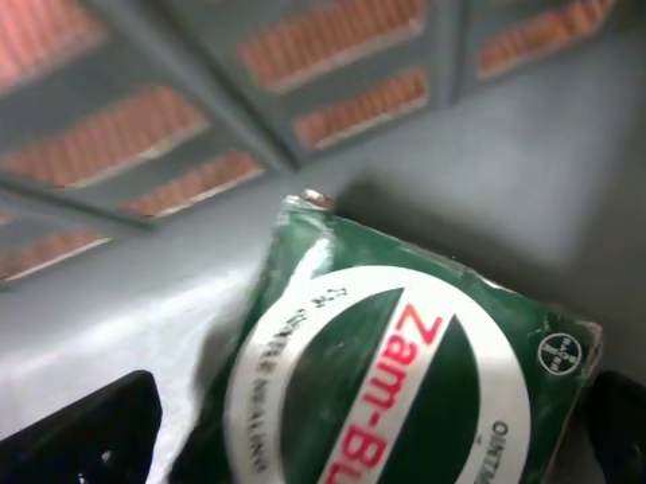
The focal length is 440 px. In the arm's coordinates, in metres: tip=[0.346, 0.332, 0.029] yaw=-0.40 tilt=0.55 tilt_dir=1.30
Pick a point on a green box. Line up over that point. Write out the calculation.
Green box: pixel (393, 363)
Going straight down, the gripper lands at: (364, 397)
Gap right in the image: about 0.007 m
Gap up in the image: about 0.011 m
Image right, in the arm's axes = (cos(yaw), sin(yaw)) = (cos(-0.40), sin(-0.40)) = (0.921, -0.389)
Image up, in the arm's axes = (-sin(yaw), cos(yaw)) = (0.389, 0.921)
Move = gap right * image right + gap up * image up = 0.007 * (0.921, -0.389) + 0.011 * (0.389, 0.921) = (0.011, 0.007) m
New position = tip + move = (0.346, 0.332) + (0.011, 0.007) = (0.357, 0.339) m
Length of the move = sqrt(0.011^2 + 0.007^2) = 0.013 m
Lined up before the move (within 0.02 m)? 0.013 < 0.02, so yes
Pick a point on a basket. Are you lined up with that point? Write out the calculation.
Basket: pixel (205, 81)
Going straight down, the gripper lands at: (364, 397)
Gap right in the image: about -0.019 m
Gap up in the image: about 0.052 m
Image right, in the arm's axes = (cos(yaw), sin(yaw)) = (cos(-0.40), sin(-0.40)) = (0.921, -0.389)
Image up, in the arm's axes = (-sin(yaw), cos(yaw)) = (0.389, 0.921)
Move = gap right * image right + gap up * image up = -0.019 * (0.921, -0.389) + 0.052 * (0.389, 0.921) = (0.003, 0.055) m
New position = tip + move = (0.346, 0.332) + (0.003, 0.055) = (0.349, 0.387) m
Length of the move = sqrt(0.003^2 + 0.055^2) = 0.055 m
Lined up (within 0.02 m)? 0.055 >= 0.02, so no
